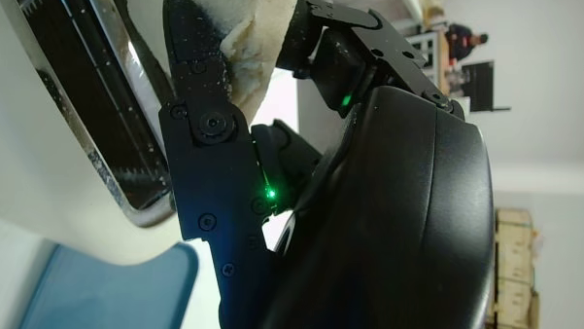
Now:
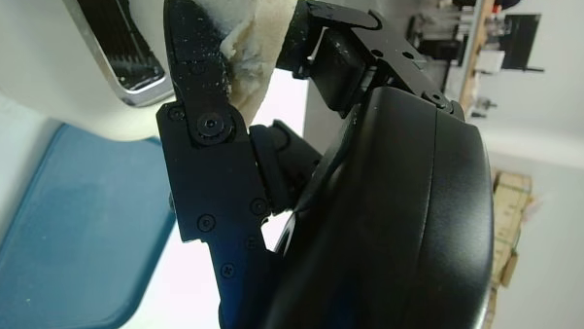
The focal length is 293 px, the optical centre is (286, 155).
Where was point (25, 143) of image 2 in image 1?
[22, 266]
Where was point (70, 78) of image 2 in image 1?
[82, 208]
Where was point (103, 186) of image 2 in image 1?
[102, 299]
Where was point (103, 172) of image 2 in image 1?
[102, 284]
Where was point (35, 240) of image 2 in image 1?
out of view
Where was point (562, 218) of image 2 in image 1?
[570, 247]
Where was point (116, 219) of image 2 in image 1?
out of view
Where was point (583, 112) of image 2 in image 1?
[558, 140]
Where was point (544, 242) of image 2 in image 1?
[560, 276]
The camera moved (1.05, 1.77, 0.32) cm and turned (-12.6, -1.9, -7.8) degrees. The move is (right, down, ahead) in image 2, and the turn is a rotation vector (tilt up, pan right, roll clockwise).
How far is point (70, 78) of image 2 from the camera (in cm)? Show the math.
Match in image 1: (82, 208)
Lens distortion: small
Without the rotation = (82, 208) rotated by (12.6, 1.9, 7.8) degrees = (96, 116)
Disparity in y = 116 - 78 = 38 px
Pixels from centre = 116 - 155 = -39 px
Depth = (focal length * move down - pixels from centre * move ahead) / disparity = (293 * 1.77 - (-39) * 0.32) / 38 = (518.61 - (-12.48)) / 38 = 531.09 / 38 = 14.0 cm
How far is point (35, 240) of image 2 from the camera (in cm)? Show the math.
Match in image 1: out of view, so can't triangulate
Depth by eye: about 27.0 cm
